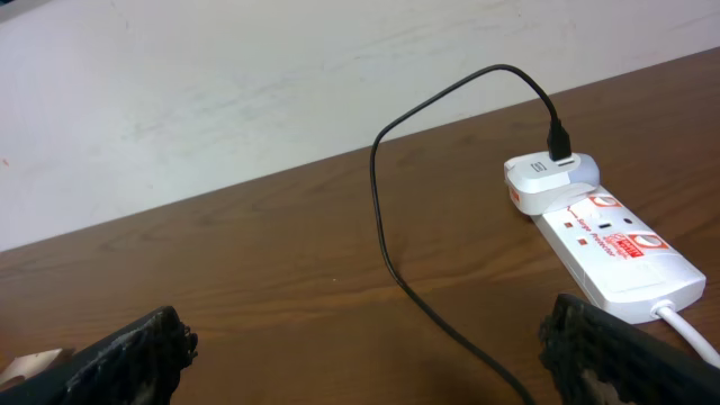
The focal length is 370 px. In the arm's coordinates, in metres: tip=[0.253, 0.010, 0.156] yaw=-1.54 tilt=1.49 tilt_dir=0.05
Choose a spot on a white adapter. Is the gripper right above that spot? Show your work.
White adapter: pixel (548, 183)
Going straight down, the gripper lands: below the image
Error right in the image ≈ 0.132 m
Error up in the image ≈ 0.204 m
Image right, in the arm's axes = (cos(yaw), sin(yaw)) = (cos(-1.54), sin(-1.54)) = (0.031, -1.000)
Image up, in the arm's axes = (-sin(yaw), cos(yaw)) = (1.000, 0.031)
Move = error right × image right + error up × image up = 0.132 × (0.031, -1.000) + 0.204 × (1.000, 0.031) = (0.208, -0.126) m
Target = tip + move = (0.253, 0.010) + (0.208, -0.126) = (0.461, -0.116) m
Length of the move = √(0.208² + (-0.126)²) = 0.243 m
Lined up (within 0.02 m)? 0.243 ≥ 0.02, so no
